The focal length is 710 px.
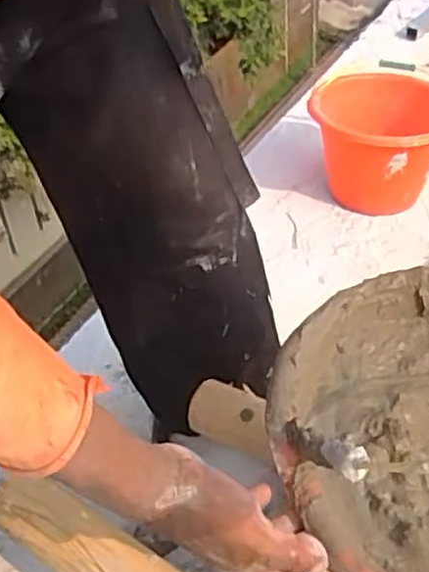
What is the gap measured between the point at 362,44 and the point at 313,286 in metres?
1.015

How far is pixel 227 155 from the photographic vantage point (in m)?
0.676

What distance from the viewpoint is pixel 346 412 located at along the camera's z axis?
0.551 metres

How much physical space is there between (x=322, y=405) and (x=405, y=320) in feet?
0.415

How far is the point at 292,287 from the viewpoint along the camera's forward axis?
1254 millimetres

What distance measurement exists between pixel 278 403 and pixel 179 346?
31.9cm

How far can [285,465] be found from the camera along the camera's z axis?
1.595 feet

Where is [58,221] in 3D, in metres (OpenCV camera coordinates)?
(-0.174, -0.072, 0.816)

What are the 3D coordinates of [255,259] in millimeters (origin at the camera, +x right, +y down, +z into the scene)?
(47, -31, 823)

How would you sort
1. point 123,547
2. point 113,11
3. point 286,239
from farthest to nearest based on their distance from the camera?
1. point 286,239
2. point 123,547
3. point 113,11

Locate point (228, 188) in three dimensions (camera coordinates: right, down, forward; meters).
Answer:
(0.014, -0.093, 0.688)

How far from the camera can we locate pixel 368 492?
1.639ft

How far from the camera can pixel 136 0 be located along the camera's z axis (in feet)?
1.811

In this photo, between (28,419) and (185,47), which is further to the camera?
(185,47)

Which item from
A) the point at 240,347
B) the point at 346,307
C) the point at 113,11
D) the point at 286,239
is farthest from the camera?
the point at 286,239

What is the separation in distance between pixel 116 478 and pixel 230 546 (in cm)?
7.1

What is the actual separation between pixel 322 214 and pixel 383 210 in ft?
0.388

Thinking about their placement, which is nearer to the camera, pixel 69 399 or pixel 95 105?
pixel 69 399

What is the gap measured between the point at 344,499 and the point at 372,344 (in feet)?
0.533

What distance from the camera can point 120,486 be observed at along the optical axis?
1.255 ft

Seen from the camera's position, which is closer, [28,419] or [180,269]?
[28,419]

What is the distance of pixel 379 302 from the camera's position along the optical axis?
2.038ft

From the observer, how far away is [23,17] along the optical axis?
52.8cm
